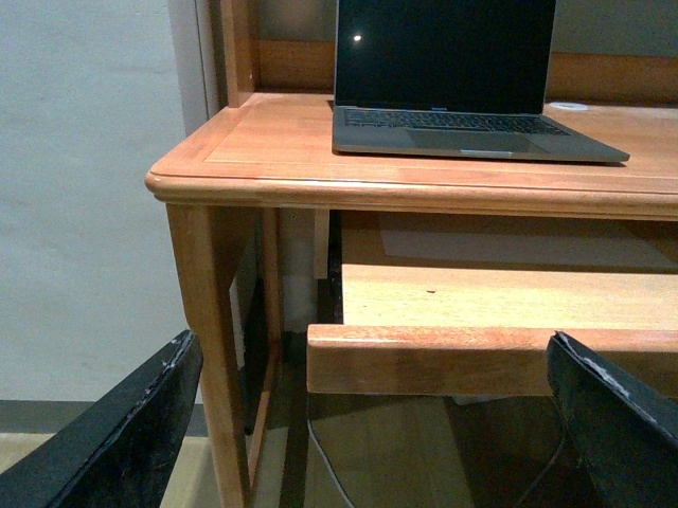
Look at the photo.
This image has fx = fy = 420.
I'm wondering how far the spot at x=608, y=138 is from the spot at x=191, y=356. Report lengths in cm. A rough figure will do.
about 61 cm
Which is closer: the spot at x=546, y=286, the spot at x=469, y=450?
the spot at x=546, y=286
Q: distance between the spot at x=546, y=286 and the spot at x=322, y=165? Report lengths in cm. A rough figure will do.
about 23 cm
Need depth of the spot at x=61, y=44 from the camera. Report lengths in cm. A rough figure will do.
about 55 cm
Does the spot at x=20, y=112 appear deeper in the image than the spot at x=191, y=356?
yes
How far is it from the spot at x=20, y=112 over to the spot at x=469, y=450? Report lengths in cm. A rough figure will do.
about 105 cm
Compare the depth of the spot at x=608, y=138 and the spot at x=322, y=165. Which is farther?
the spot at x=608, y=138
